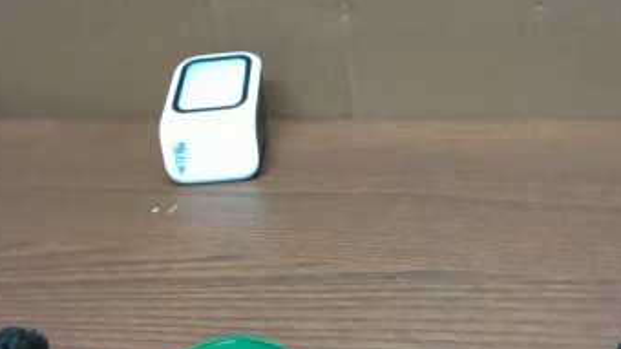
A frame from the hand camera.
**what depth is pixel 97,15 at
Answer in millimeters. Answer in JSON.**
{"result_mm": 696}

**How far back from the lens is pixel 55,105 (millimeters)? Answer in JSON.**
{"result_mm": 783}

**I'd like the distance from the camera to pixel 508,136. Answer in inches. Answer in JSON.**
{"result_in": 22.3}

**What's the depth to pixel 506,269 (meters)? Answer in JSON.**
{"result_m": 0.394}

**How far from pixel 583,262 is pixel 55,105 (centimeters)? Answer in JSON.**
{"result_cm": 66.4}

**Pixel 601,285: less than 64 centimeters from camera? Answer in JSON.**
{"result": true}

